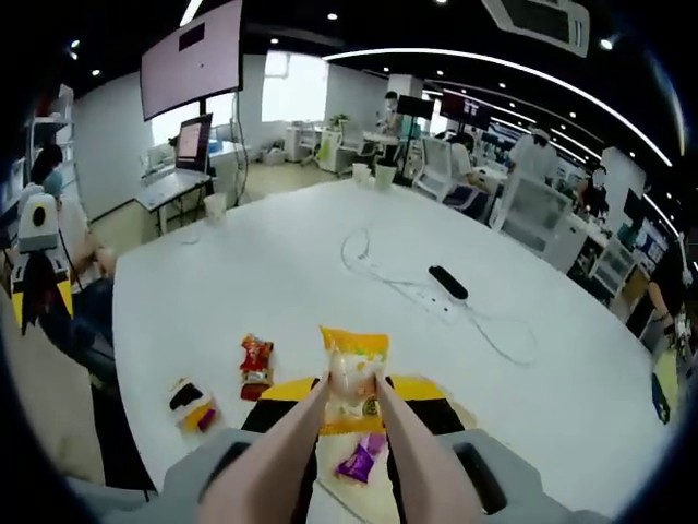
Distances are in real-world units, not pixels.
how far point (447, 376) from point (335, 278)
11.4 in
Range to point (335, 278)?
18.8 in
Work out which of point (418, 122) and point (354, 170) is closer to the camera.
Point (354, 170)
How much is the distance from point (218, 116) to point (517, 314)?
193.9 in
